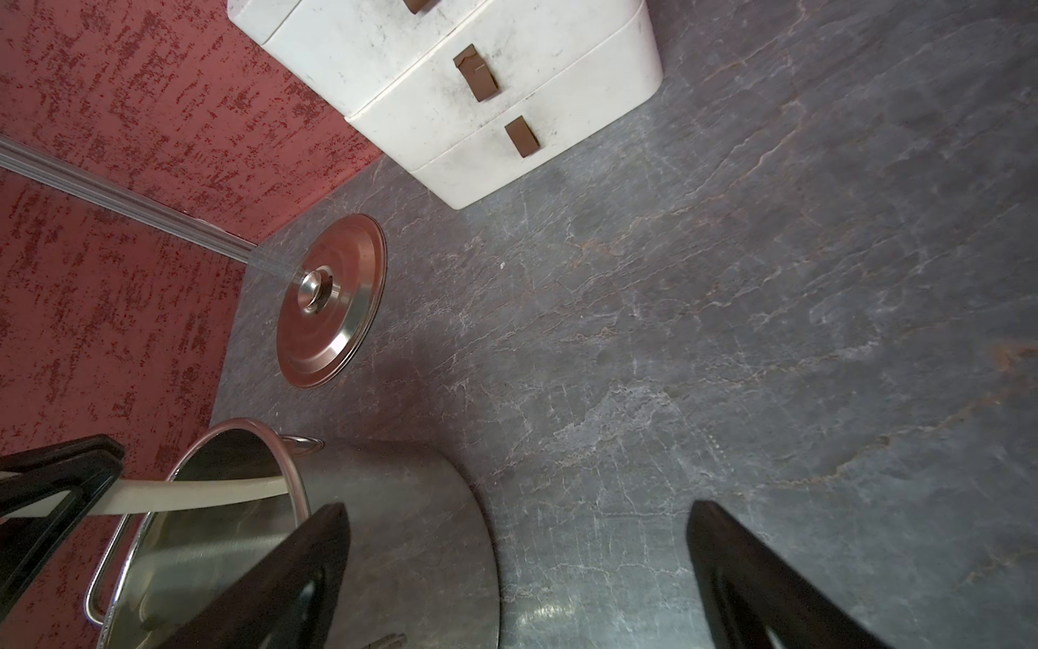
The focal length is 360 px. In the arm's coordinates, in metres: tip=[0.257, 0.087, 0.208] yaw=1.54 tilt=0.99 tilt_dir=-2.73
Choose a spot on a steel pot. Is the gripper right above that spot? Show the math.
Steel pot: pixel (419, 580)
Spot straight below the gripper: (672, 498)
Gap right in the picture ~ -0.130 m
Gap up in the picture ~ -0.043 m
Picture right, in the arm's axes = (cos(yaw), sin(yaw)) = (cos(1.54), sin(1.54)) = (0.031, 1.000)
Picture up, in the arm's axes = (-sin(yaw), cos(yaw)) = (-1.000, 0.031)
Move = gap right * picture right + gap up * picture up = -0.130 * (0.031, 1.000) + (-0.043) * (-1.000, 0.031) = (0.039, -0.131) m
New position = tip + move = (0.257, 0.087) + (0.039, -0.131) = (0.296, -0.044) m
Length of the move = sqrt(0.039**2 + (-0.131)**2) = 0.137 m
Lined up (within 0.02 m)? 0.137 >= 0.02, so no
